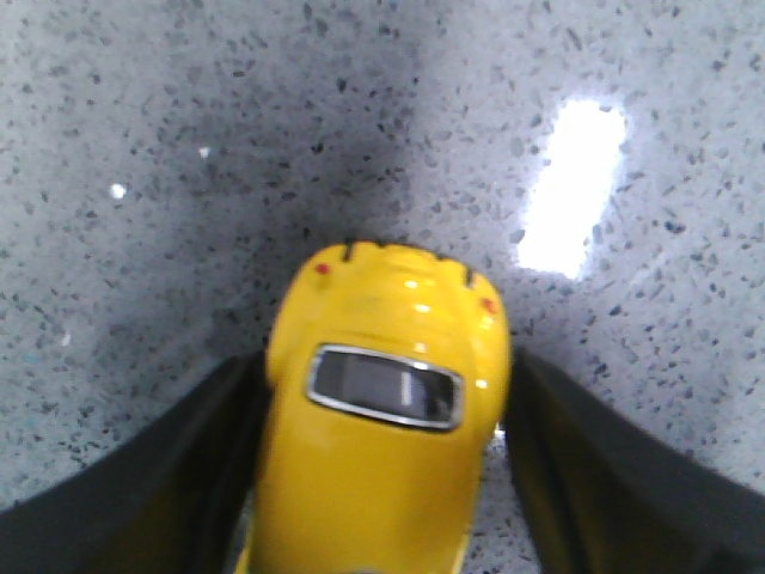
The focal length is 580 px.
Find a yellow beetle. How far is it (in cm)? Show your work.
Position in the image: (389, 361)
Opposite edges: (273, 402), (492, 433)
Size in pixels = sqrt((492 - 273)^2 + (433 - 402)^2) = 221 px
Physical size ≈ 3.9 cm
Distance from the camera = focal length * physical size / size in pixels = 580 * 3.9 / 221 = 10.2 cm
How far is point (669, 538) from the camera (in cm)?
6.3
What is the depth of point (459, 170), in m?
0.123
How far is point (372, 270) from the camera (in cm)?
10.7
